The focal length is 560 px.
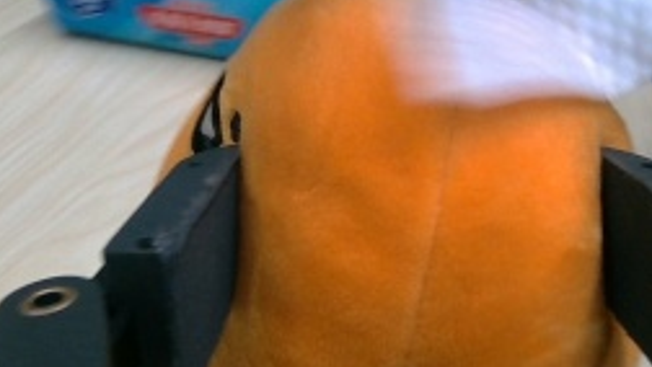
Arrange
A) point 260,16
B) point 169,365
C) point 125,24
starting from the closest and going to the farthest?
point 169,365 → point 260,16 → point 125,24

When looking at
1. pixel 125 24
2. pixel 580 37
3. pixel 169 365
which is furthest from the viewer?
pixel 125 24

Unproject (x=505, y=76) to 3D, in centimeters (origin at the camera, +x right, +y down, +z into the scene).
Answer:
(2.7, -1.6, 8.0)

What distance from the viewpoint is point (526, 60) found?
0.082 metres

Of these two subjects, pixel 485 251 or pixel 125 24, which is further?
pixel 125 24

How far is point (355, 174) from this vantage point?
81 millimetres

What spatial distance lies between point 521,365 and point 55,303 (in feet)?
0.198

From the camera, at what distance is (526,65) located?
0.268 feet

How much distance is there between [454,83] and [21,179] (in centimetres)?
23.1

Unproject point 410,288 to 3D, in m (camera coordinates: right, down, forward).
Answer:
(0.012, 0.014, 0.078)

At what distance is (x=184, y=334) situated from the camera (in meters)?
0.071

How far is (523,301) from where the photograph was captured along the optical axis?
0.257 feet

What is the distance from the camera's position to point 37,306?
0.214 feet

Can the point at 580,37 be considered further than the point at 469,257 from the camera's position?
Yes

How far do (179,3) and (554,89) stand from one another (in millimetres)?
264

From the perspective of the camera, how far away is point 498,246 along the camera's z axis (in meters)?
0.078

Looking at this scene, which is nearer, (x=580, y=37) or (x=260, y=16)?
(x=580, y=37)

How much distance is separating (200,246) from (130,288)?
1.1 centimetres

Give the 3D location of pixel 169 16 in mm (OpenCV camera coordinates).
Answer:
(-86, -93, 313)

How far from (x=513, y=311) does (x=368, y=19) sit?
0.155 feet

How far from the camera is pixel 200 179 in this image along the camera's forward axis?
3.31 inches

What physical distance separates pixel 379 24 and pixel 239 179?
1.30 inches

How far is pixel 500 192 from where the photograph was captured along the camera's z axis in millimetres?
79
